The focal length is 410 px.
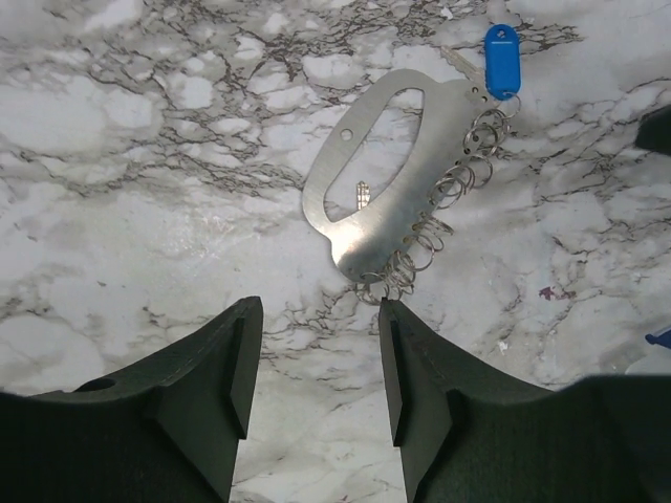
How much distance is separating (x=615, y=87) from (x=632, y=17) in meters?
0.047

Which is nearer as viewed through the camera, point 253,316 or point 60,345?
point 253,316

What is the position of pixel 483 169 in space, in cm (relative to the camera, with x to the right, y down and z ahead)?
(9.6, -5.8, 27.1)

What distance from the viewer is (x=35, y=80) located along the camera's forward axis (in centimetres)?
26.6

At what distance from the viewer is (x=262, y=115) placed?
268 millimetres

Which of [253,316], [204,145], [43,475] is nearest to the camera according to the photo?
[43,475]

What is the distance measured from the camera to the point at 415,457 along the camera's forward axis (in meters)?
0.091

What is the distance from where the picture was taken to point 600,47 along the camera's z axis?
0.269m

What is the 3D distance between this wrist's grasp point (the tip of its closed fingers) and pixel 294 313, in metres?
0.127

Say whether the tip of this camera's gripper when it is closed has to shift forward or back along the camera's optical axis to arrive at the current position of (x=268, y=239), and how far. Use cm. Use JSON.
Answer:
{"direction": "forward", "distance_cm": 12.1}

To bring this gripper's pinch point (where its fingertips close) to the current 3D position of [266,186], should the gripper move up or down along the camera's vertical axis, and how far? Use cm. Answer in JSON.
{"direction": "up", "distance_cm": 6.5}

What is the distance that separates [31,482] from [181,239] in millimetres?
238

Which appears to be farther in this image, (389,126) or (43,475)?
(389,126)

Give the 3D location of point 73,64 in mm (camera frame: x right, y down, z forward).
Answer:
(-173, -126, 266)

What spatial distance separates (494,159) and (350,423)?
0.657 feet

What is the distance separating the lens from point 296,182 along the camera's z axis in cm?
27.0

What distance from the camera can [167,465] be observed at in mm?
72

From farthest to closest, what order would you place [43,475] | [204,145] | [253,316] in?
[204,145] → [253,316] → [43,475]

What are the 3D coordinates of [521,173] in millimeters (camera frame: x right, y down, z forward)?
(121, -55, 271)

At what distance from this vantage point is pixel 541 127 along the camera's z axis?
27.0cm

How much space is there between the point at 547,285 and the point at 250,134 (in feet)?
0.727

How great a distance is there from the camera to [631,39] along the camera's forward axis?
0.884 ft

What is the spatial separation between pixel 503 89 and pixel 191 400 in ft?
0.880

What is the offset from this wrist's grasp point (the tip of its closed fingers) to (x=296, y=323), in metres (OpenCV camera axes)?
(-0.022, 0.025, 0.123)

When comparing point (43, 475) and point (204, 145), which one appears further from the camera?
point (204, 145)

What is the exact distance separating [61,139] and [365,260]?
0.215 m

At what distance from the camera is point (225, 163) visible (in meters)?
0.269
